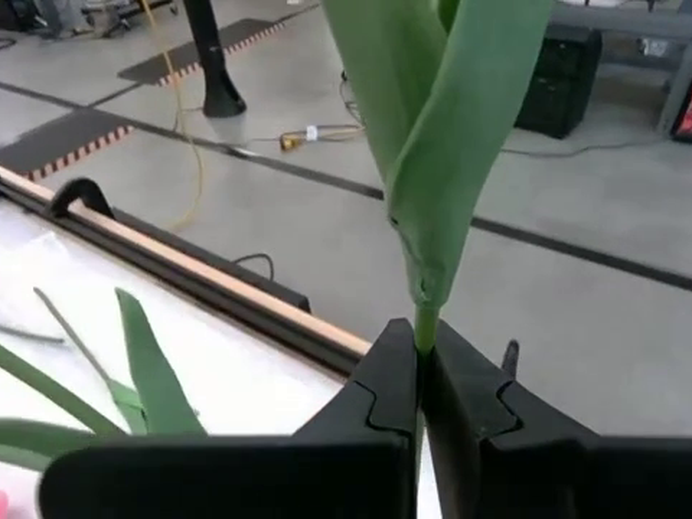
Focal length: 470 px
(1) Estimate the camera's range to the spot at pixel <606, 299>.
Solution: 5.1 feet.
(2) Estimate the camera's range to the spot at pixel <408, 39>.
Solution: 0.3 feet.
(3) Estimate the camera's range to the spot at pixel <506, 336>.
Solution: 4.9 feet.
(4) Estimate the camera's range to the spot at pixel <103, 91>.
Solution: 11.2 feet.
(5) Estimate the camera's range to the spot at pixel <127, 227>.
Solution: 2.0 feet.
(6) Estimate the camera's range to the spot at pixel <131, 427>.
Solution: 1.3 feet.
